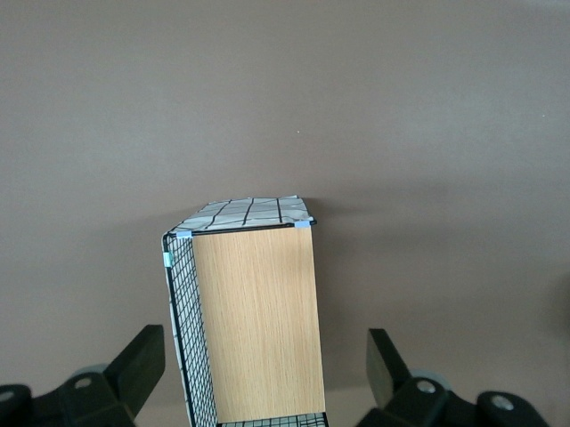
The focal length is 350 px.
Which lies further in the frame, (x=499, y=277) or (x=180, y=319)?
(x=499, y=277)

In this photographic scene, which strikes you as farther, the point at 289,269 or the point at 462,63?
the point at 462,63

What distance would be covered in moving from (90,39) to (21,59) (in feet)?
0.362

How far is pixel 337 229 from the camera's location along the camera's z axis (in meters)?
0.585

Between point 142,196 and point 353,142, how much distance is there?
1.169 feet

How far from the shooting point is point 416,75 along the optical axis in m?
0.548

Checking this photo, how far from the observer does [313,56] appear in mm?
539

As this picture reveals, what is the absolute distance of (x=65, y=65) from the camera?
533 millimetres

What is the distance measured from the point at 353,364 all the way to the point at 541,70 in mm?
586

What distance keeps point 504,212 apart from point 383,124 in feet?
0.854

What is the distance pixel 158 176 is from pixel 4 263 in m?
0.268

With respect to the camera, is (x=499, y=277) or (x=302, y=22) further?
(x=499, y=277)

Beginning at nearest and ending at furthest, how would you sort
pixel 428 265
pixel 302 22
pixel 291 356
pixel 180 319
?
pixel 180 319
pixel 291 356
pixel 302 22
pixel 428 265

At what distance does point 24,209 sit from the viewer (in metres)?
0.563

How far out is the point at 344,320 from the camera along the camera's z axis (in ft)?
2.006

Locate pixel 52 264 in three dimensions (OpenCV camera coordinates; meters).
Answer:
(-0.394, 0.078, 0.577)

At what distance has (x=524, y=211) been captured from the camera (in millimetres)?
591

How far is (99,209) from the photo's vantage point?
0.566 meters

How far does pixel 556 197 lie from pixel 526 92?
0.186m

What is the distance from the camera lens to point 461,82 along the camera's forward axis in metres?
0.553

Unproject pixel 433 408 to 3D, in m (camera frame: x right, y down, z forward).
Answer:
(0.037, 0.049, 0.088)

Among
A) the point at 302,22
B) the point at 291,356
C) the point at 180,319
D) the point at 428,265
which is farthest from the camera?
the point at 428,265

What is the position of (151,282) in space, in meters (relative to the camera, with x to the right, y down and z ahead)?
(-0.231, 0.110, 0.586)
